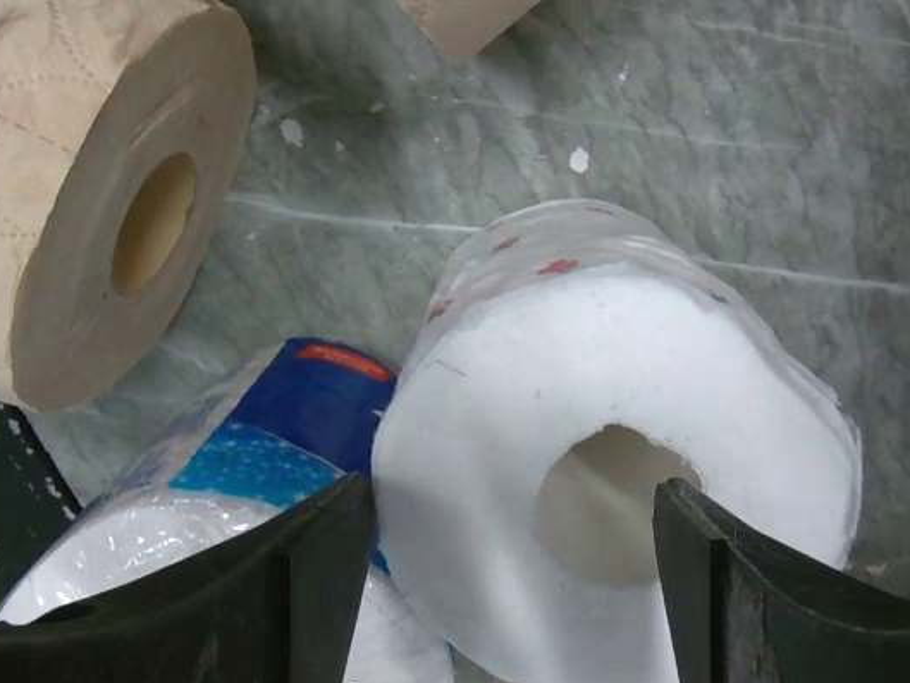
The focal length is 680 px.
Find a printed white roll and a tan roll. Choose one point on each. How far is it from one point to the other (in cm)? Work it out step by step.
Printed white roll: pixel (585, 369), depth ≈ 13.4 cm
Tan roll: pixel (116, 104), depth ≈ 13.5 cm
Offset in the image plane ≈ 10.9 cm
Depth offset = 13.5 − 13.4 = 0.1 cm
Straight-line distance = √(offset in the image plane² + depth offset²) = √(10.9² + 0.1²) = 10.9 cm
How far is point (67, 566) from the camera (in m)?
0.149
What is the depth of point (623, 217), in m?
0.202
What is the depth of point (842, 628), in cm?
6.5
